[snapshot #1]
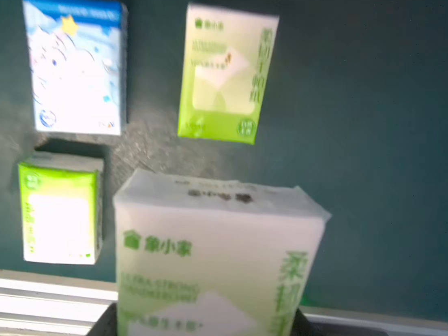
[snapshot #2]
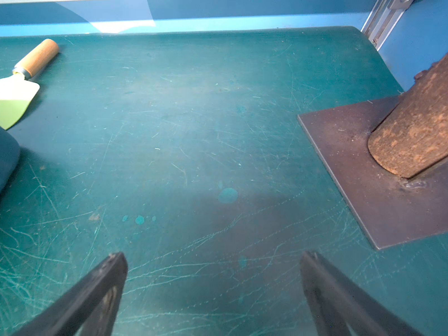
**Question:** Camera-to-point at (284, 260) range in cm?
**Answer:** It's 16.7 cm away.

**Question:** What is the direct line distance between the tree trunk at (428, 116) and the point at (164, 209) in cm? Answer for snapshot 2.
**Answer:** Just about 23.6 cm.

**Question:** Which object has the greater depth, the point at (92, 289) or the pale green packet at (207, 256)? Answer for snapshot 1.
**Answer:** It would be the point at (92, 289).

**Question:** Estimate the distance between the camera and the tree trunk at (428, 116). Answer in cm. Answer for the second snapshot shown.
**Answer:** Approximately 16.4 cm.

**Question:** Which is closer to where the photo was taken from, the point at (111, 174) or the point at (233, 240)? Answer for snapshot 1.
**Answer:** The point at (233, 240) sits closer.

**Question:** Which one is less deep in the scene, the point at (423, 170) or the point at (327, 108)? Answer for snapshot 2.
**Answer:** The point at (423, 170) is closer.

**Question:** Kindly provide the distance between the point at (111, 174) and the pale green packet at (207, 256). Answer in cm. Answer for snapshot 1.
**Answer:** Approximately 16.8 cm.

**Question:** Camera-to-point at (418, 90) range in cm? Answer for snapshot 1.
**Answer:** 22.7 cm from the camera.

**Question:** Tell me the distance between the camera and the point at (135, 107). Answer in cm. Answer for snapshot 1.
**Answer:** Estimated at 19.2 cm.

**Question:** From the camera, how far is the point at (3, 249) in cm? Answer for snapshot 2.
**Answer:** Estimated at 15.7 cm.

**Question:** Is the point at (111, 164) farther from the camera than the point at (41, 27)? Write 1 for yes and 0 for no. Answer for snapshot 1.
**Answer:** 1

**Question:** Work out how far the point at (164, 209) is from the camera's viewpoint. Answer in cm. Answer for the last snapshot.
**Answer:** Approximately 18.2 cm.

